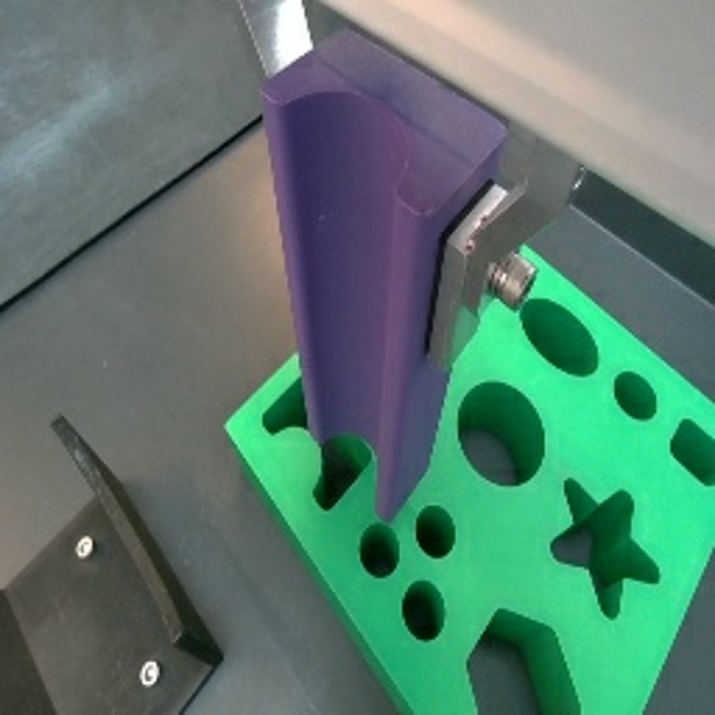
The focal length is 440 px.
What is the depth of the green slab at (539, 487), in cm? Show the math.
Physical span ~ 23.9 cm
Edge pixels: (342, 615), (692, 389)
Apparent span = sqrt((692 - 342)**2 + (615 - 389)**2) = 417 px
Distance from the camera = focal length * physical span / apparent span = 440 * 23.9 / 417 = 25.2 cm
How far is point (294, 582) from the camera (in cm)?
27.0
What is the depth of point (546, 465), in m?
0.250
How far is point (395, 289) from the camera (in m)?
0.121
